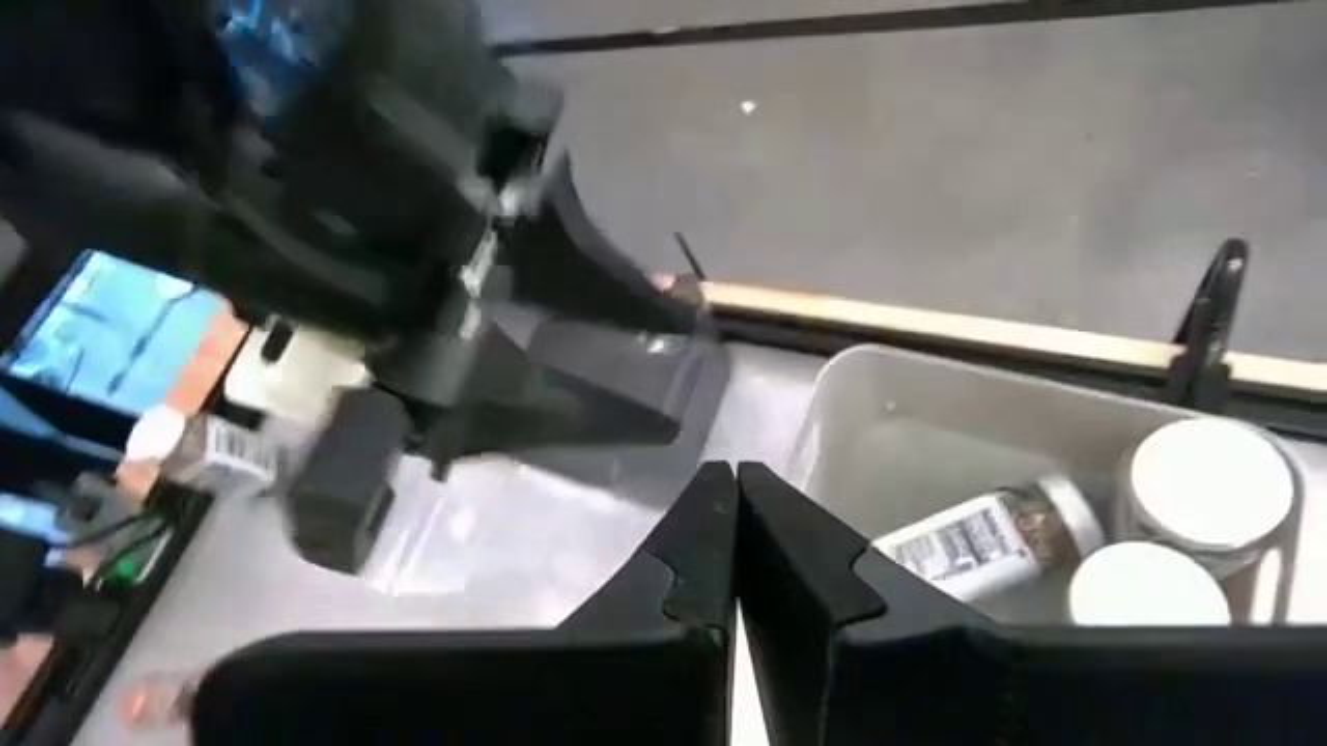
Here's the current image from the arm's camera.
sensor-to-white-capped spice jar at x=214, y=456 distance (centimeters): 53.8
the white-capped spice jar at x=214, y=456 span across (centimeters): 6.4
